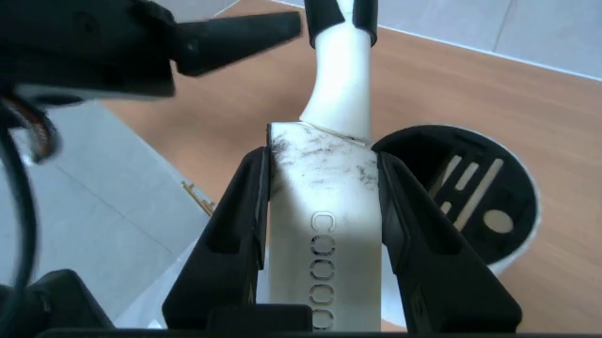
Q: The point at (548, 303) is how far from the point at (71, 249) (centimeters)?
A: Approximately 116.4 centimeters.
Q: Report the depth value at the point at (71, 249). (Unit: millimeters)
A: Approximately 939 millimeters.
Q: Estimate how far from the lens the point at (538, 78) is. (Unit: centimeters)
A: Approximately 58.0 centimeters.
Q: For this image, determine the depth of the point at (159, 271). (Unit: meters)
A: Approximately 1.233 meters.
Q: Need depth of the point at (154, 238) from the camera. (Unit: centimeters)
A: Approximately 115.1 centimeters.
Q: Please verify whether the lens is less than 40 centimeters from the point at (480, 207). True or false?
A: True.
